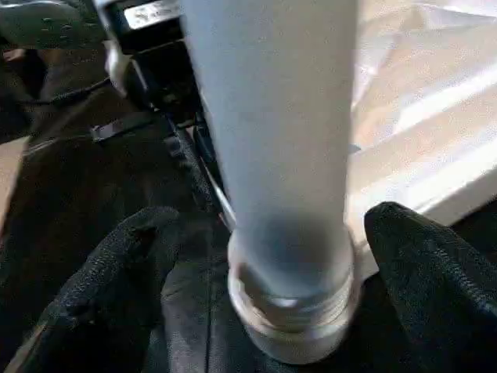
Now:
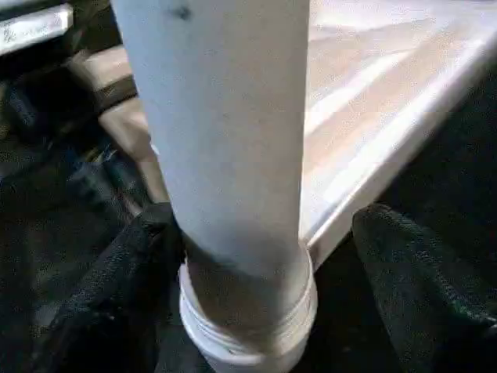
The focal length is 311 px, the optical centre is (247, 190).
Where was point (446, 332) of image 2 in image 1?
on the gripper
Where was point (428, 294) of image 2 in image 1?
on the gripper
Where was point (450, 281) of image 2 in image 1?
on the gripper
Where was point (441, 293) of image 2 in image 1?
on the gripper
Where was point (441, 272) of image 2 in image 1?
on the gripper
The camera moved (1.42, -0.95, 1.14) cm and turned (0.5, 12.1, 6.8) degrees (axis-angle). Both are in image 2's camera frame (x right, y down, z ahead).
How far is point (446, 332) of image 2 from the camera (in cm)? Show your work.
Same point in image 1: it moves with the camera, so can't triangulate
Depth by eye ≈ 6.0 cm
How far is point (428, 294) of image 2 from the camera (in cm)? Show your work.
Same point in image 1: it moves with the camera, so can't triangulate
Depth by eye ≈ 6.5 cm
